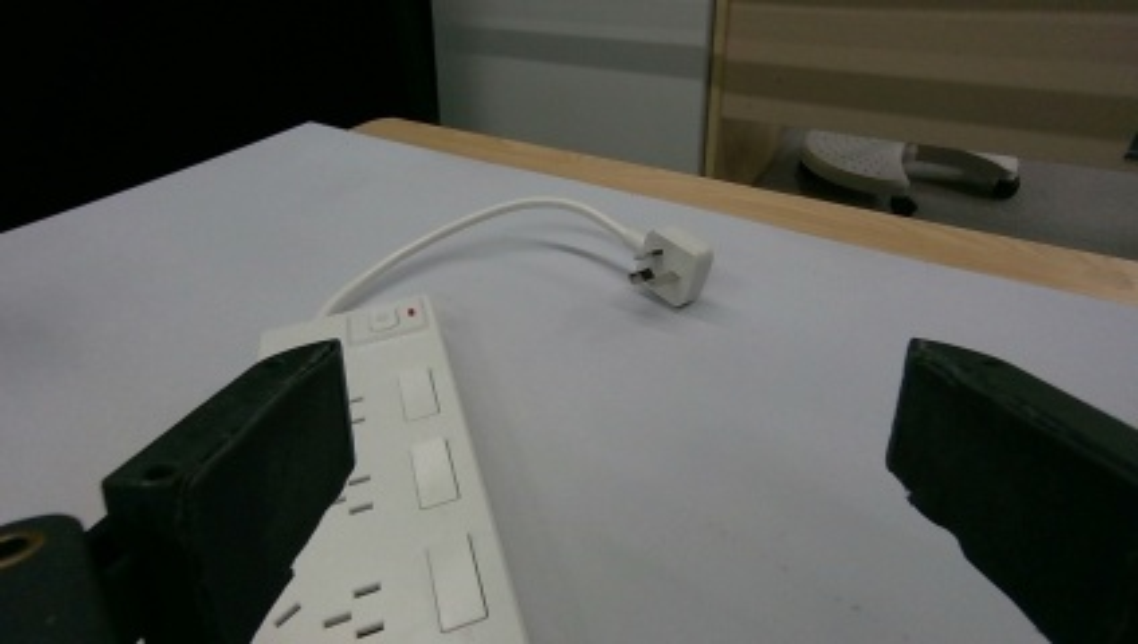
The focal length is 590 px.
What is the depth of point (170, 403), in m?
0.29
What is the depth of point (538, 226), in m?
0.41
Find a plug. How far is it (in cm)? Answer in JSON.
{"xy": [675, 261], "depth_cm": 31.0}
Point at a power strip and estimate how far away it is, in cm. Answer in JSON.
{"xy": [401, 580], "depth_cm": 17.8}
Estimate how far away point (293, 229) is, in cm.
43.4
